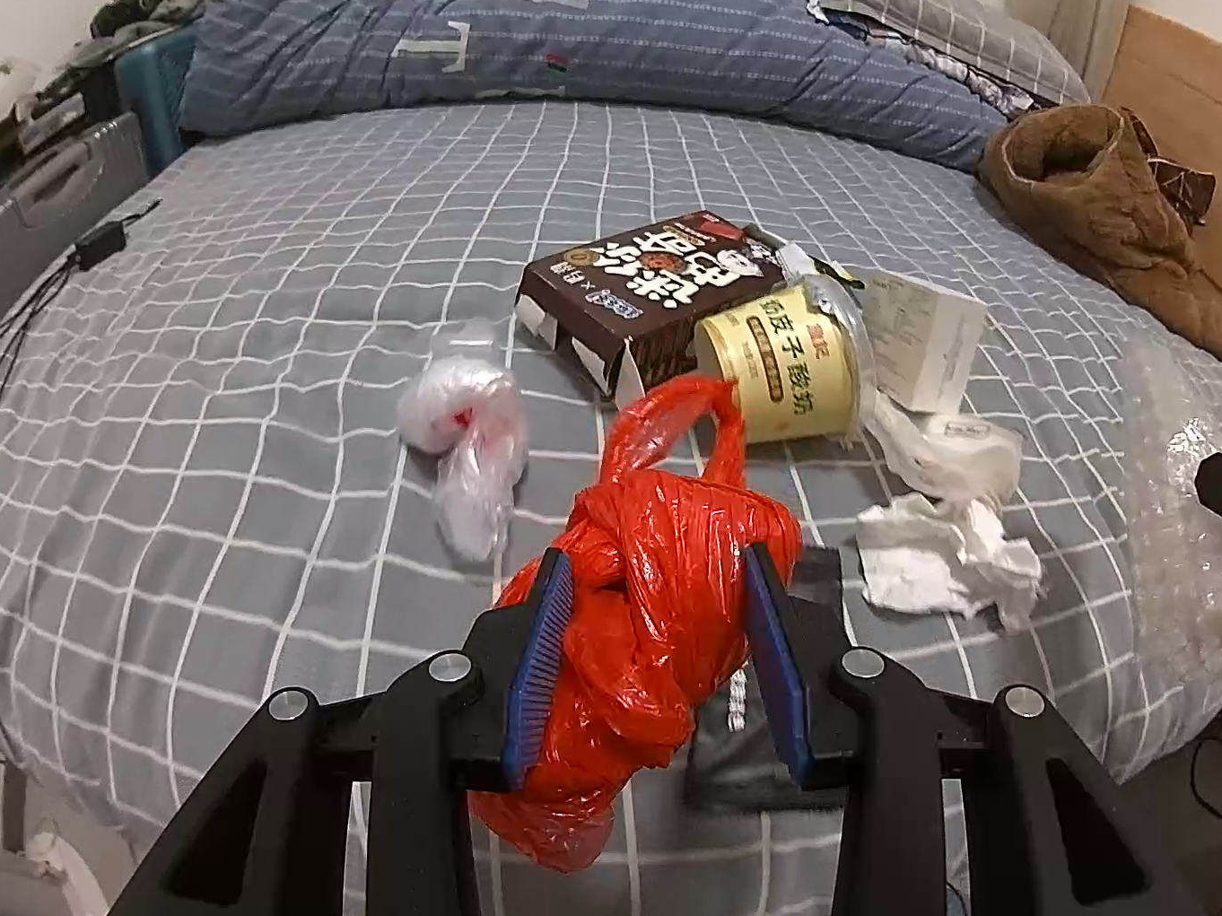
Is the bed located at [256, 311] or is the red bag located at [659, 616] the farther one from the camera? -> The bed, it's more distant.
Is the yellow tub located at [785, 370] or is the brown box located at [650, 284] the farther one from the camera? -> The brown box, it's more distant.
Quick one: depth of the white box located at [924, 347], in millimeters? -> Roughly 268 mm.
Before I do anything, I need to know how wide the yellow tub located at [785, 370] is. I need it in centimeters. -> Probably around 6.7 cm.
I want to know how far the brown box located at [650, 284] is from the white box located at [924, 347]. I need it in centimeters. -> I'd say 15.1 cm.
